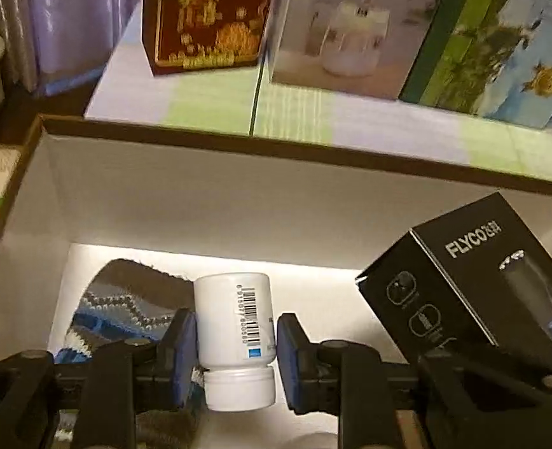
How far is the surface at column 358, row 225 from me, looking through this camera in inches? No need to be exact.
It's about 11 in away.
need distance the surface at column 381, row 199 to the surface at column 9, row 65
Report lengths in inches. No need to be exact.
My estimate is 57 in.
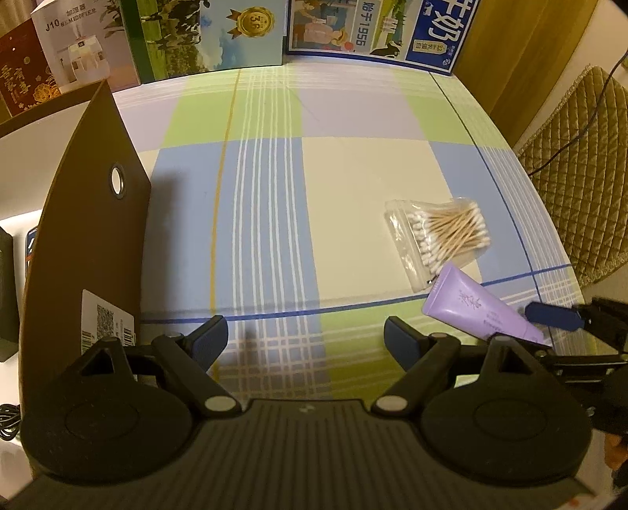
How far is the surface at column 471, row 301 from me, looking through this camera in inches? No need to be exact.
It's about 8 in away.
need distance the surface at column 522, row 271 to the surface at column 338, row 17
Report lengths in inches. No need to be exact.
My estimate is 16 in.
